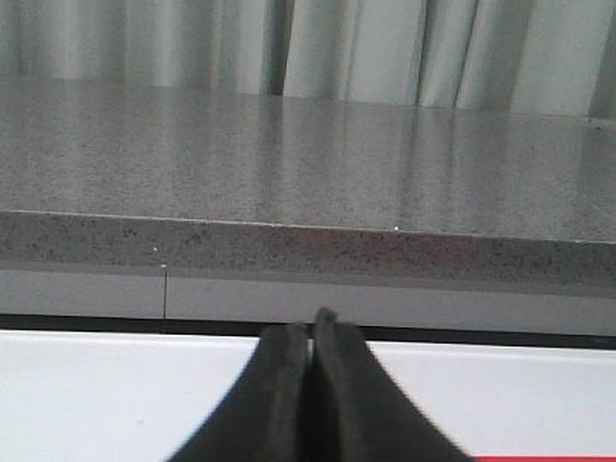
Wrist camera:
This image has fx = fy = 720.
Estimate depth: the point at (378, 367). In cm, please. Return JSON.
Answer: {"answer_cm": 10.1}
Is the point at (327, 379) in excess of 16 centimeters from the lens? Return JSON.
Answer: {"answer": false}
How far is the point at (192, 418) from where the picture was taken in cm? Return JSON.
Answer: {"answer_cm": 47.2}
